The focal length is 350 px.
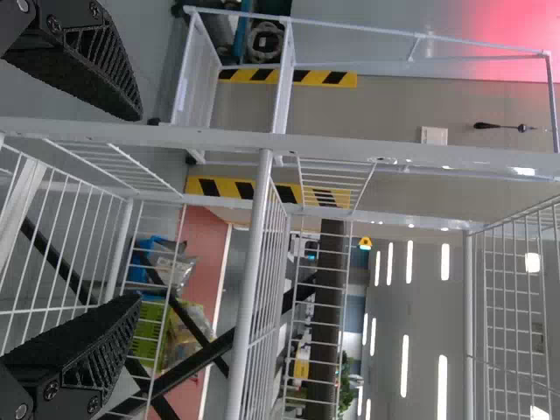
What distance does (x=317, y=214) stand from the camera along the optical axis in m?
0.546
